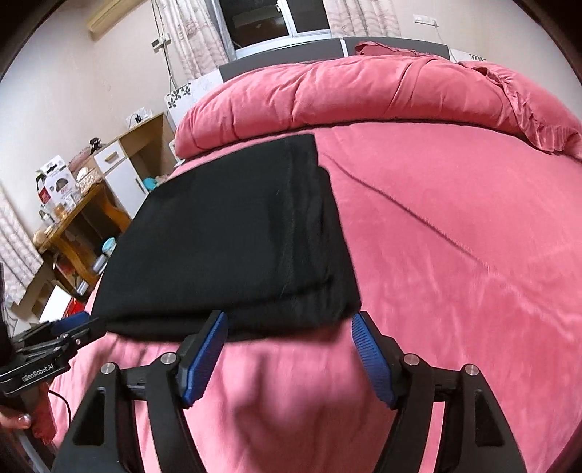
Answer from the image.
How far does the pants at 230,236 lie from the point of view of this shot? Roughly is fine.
Depth: 18cm.
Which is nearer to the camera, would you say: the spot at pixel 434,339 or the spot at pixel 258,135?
The spot at pixel 434,339.
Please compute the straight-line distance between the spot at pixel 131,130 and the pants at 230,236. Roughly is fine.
About 186cm apart.
